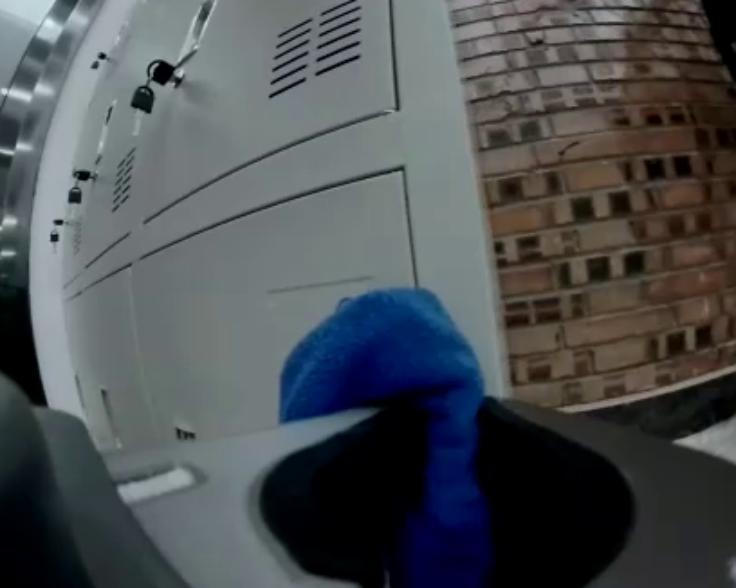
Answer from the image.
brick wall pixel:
(666, 166)
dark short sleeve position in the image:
Not in the image
